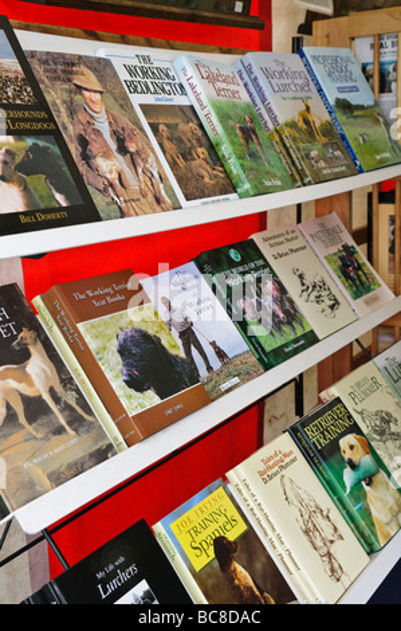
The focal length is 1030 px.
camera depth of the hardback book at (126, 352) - 131 centimetres
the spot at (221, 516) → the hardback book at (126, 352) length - 27 centimetres
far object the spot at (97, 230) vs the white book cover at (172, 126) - the white book cover at (172, 126)
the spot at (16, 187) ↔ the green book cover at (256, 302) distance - 51 centimetres
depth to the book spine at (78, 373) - 126 centimetres
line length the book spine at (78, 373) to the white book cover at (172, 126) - 40 centimetres
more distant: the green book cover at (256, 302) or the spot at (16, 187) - the green book cover at (256, 302)
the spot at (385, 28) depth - 194 centimetres
